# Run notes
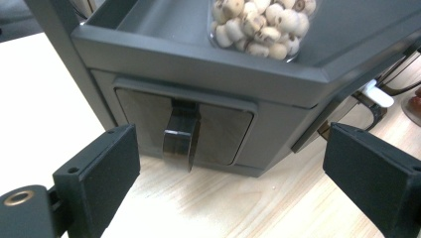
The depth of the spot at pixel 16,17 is 149 centimeters.
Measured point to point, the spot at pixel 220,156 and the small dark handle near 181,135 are 6 centimeters apart.
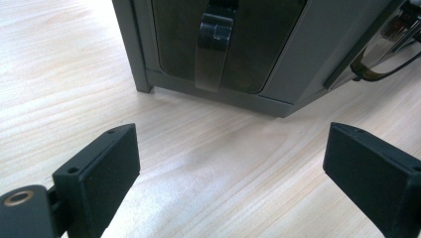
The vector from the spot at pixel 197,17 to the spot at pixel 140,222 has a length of 12 centimeters.
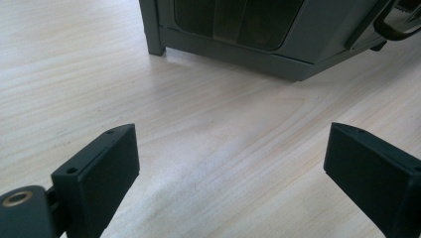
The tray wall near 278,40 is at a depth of 14 centimeters.
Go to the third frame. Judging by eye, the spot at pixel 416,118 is 18 centimeters from the camera.
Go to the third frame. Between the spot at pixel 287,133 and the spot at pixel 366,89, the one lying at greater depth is the spot at pixel 366,89.
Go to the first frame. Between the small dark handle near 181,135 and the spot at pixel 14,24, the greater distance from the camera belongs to the spot at pixel 14,24.
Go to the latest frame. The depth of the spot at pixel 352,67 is 20 centimeters.
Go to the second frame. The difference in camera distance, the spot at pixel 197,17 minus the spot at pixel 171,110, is -6 centimeters.
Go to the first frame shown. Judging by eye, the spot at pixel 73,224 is 6 centimeters from the camera.
